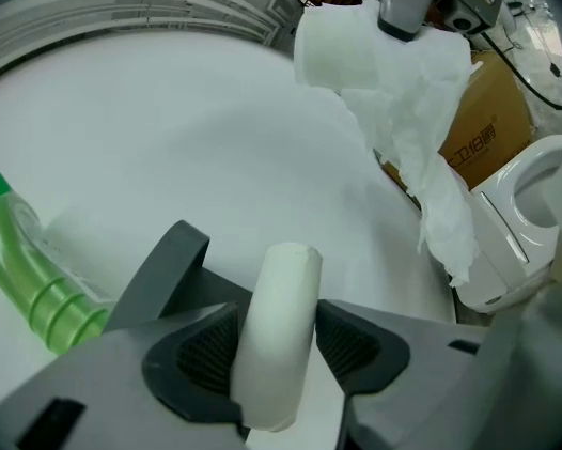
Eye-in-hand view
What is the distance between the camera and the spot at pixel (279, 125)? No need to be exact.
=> 373 mm.
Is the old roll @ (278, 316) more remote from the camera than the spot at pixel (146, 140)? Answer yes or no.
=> No.
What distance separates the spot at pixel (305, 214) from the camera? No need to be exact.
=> 263 mm.
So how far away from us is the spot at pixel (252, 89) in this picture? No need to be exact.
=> 426 mm.
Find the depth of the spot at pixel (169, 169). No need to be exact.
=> 179 mm.
